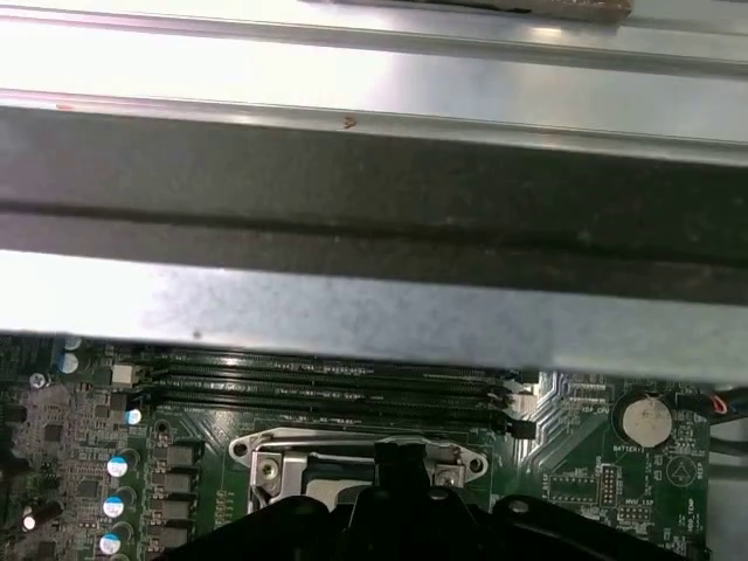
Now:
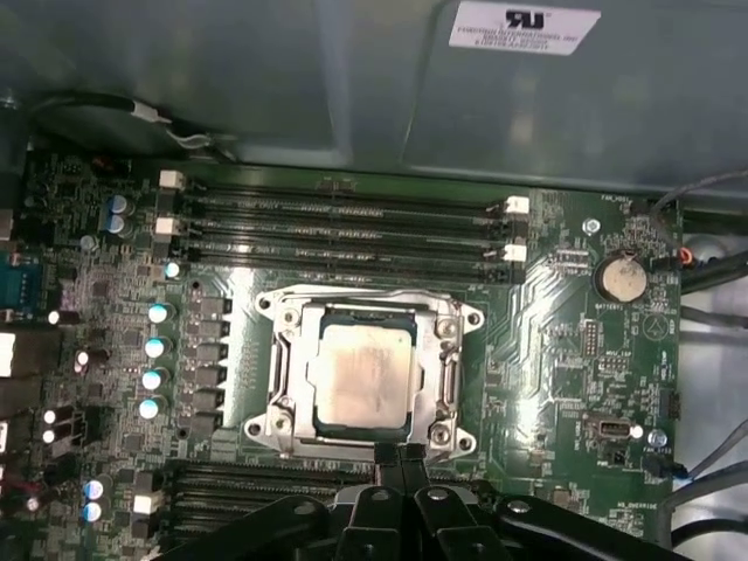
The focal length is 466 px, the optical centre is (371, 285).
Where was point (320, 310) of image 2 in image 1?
[303, 460]
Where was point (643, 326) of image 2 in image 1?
[667, 471]
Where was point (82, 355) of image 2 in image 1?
[29, 519]
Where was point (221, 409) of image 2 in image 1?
out of view
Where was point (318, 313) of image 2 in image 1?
[300, 465]
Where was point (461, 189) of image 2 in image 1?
hidden
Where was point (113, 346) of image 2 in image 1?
[68, 498]
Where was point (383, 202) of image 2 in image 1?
hidden
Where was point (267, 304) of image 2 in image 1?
[242, 449]
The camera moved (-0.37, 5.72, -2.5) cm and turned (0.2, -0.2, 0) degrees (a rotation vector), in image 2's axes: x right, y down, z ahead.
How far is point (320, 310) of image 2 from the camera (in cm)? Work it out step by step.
In image 1: (303, 460)
Lens distortion: small
Corrected for the turn = (303, 460) rotated by (-0.2, 0.2, 0) degrees = (305, 462)
Shift in y = 462 - 310 = 152 px
Pixels from centre = 462 - 285 = 177 px
Depth = (focal length * move down - pixels from centre * move ahead) / shift = (466 * 5.72 - 177 * (-2.5)) / 152 = (2665.52 - (-442.5)) / 152 = 3108.02 / 152 = 20.4 cm
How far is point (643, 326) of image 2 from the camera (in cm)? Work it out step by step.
In image 1: (667, 471)
Lens distortion: small
Corrected for the turn = (667, 471) rotated by (-0.2, 0.2, 0) degrees = (670, 473)
Shift in y = 473 - 326 = 147 px
Pixels from centre = 473 - 285 = 188 px
Depth = (focal length * move down - pixels from centre * move ahead) / shift = (466 * 5.72 - 188 * (-2.5)) / 147 = (2665.52 - (-470)) / 147 = 3135.52 / 147 = 21.3 cm
